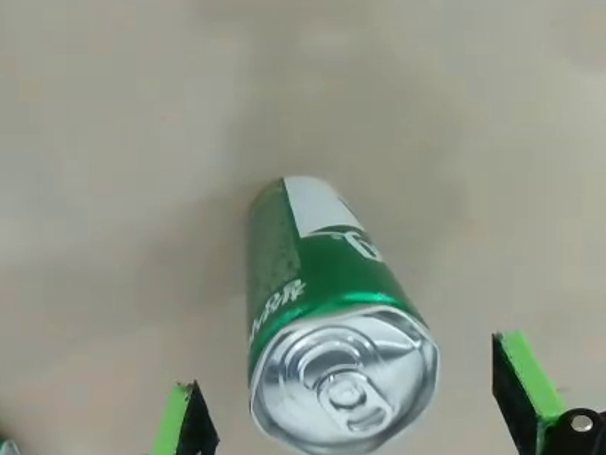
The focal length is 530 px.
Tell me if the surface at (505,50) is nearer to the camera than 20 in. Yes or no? yes
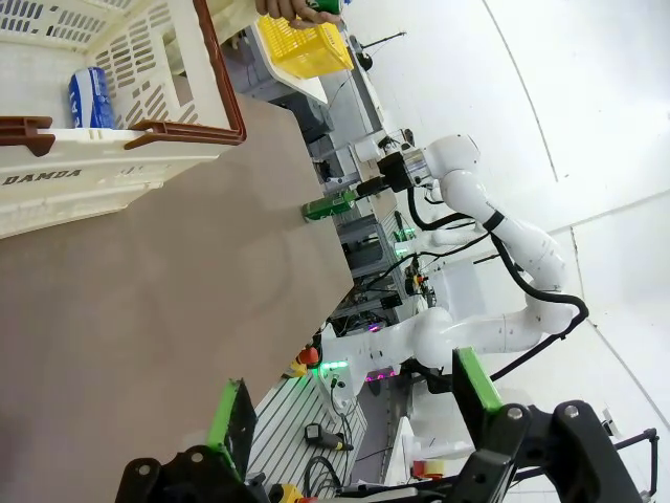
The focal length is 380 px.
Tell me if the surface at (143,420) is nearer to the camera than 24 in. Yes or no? yes
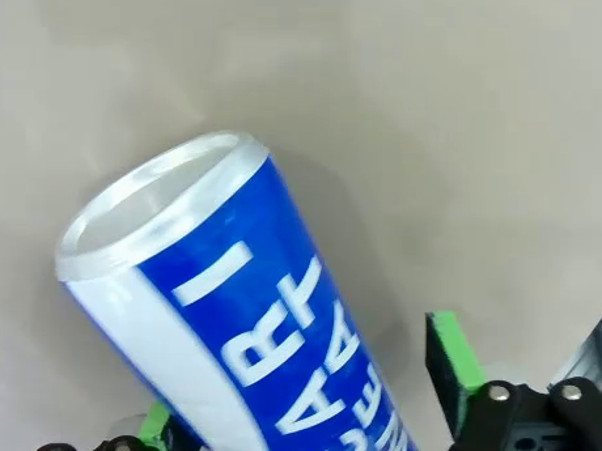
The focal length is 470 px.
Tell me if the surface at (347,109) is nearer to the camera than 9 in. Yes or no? yes
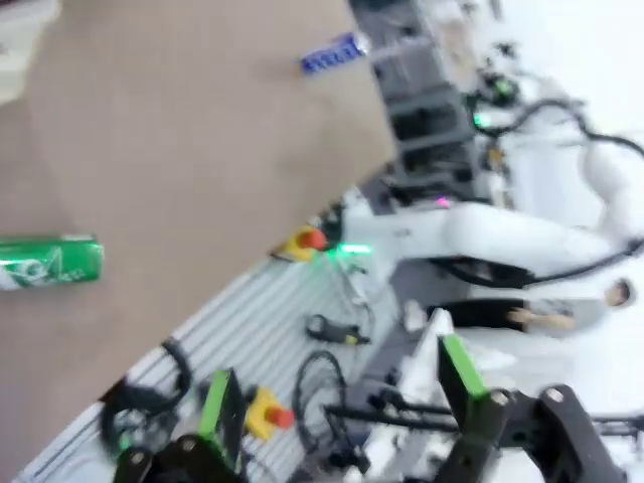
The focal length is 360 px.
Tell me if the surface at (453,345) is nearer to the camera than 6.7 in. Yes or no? yes
